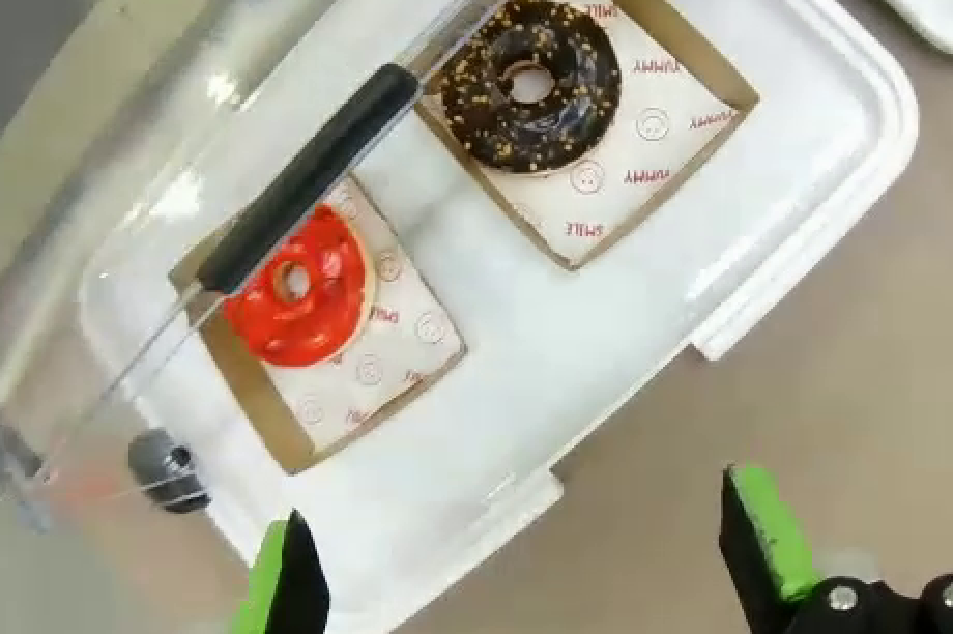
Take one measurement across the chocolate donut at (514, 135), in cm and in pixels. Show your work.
True size ≈ 9.5 cm
Edge pixels: (470, 153), (599, 24)
Size in the image = √((599 − 470)² + (153 − 24)²) = 182 px
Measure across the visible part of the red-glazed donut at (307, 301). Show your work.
True size ≈ 8.6 cm
Edge pixels: (255, 355), (361, 247)
Size in the image = √((361 − 255)² + (355 − 247)²) = 151 px
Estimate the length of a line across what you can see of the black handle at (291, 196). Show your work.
True size ≈ 9.2 cm
Edge pixels: (206, 289), (407, 72)
Size in the image = √((407 − 206)² + (289 − 72)²) = 296 px
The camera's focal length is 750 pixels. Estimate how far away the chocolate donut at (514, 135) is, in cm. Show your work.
Depth = focal length × true size / size in the image = 750 × 9.5 / 182 = 39.1 cm
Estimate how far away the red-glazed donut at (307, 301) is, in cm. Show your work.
Depth = focal length × true size / size in the image = 750 × 8.6 / 151 = 42.7 cm
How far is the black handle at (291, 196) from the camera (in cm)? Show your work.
Depth = focal length × true size / size in the image = 750 × 9.2 / 296 = 23.3 cm
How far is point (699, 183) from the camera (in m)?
0.374
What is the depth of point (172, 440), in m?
0.431
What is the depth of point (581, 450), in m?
0.395
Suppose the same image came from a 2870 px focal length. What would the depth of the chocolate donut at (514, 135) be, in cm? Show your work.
Depth = focal length × true size / size in the image = 2870 × 9.5 / 182 = 149.8 cm
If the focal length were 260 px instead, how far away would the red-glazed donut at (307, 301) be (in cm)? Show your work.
Depth = focal length × true size / size in the image = 260 × 8.6 / 151 = 14.8 cm
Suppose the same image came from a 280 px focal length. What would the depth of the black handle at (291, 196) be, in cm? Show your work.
Depth = focal length × true size / size in the image = 280 × 9.2 / 296 = 8.7 cm
